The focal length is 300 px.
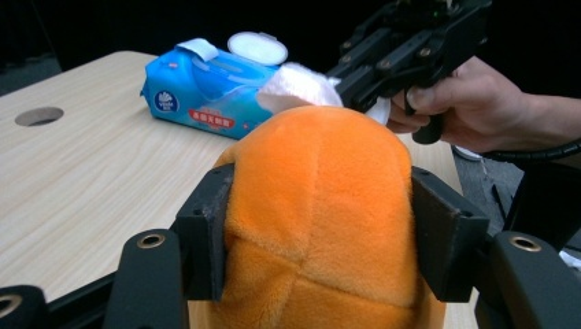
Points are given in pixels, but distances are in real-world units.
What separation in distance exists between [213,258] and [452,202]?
0.060 meters

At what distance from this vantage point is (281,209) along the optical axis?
0.263 ft

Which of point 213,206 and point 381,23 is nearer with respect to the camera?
point 213,206

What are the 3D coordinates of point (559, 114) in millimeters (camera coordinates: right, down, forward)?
(209, -39, 229)

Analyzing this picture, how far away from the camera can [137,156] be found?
325 mm

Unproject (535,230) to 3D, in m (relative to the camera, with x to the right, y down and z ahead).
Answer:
(0.349, 0.095, 0.422)

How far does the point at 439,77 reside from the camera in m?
0.170

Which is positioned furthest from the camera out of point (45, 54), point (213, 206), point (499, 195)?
point (45, 54)

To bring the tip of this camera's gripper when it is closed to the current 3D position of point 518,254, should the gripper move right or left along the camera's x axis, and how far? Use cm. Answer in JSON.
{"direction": "right", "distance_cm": 3.7}

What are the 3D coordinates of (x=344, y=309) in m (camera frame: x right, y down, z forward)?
(0.013, 0.035, 0.071)

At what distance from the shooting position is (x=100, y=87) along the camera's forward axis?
1.459ft

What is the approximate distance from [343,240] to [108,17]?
1096 millimetres

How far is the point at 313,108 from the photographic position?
99mm

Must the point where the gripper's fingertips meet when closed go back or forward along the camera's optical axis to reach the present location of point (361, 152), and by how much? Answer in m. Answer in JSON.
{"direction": "back", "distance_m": 0.026}

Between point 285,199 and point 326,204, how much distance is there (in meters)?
0.011

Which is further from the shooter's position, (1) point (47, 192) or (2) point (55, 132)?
(2) point (55, 132)

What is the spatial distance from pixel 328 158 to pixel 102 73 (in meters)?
0.528

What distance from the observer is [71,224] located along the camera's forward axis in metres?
0.250

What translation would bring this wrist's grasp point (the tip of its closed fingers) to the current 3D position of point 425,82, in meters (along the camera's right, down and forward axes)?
(0.068, -0.055, 0.057)

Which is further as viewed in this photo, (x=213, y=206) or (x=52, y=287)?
(x=52, y=287)

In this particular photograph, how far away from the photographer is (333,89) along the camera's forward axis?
15.0 cm

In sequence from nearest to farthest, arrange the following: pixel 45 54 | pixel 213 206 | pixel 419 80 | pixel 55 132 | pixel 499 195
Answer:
pixel 213 206 < pixel 419 80 < pixel 55 132 < pixel 499 195 < pixel 45 54

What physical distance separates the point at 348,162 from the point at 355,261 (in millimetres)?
27

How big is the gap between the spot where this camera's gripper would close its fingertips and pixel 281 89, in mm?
53

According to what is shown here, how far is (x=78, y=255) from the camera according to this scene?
229 mm

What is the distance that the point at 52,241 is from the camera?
23.6 centimetres

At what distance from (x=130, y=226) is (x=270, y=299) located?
224 mm
